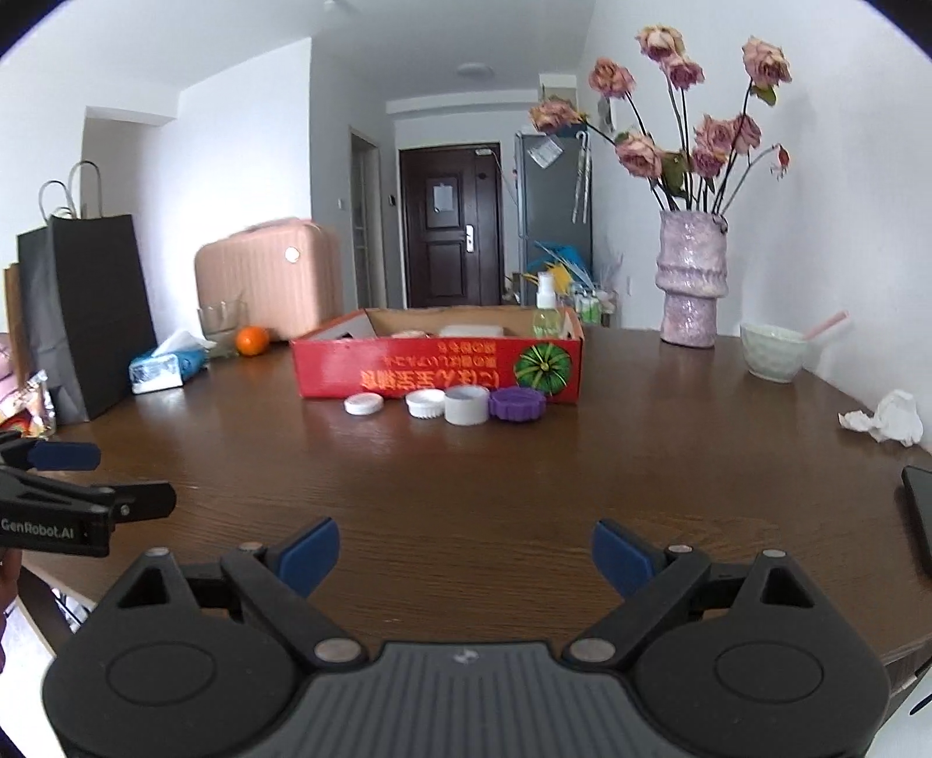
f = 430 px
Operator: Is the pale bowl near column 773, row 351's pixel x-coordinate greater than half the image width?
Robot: yes
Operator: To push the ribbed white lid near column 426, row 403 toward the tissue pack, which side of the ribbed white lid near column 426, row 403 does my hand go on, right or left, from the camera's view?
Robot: right
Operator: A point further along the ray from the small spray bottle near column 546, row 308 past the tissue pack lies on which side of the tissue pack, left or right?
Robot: left
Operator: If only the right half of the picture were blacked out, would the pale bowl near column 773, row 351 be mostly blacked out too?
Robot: yes
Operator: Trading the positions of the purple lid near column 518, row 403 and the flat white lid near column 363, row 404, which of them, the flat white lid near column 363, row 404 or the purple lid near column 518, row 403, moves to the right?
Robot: the flat white lid
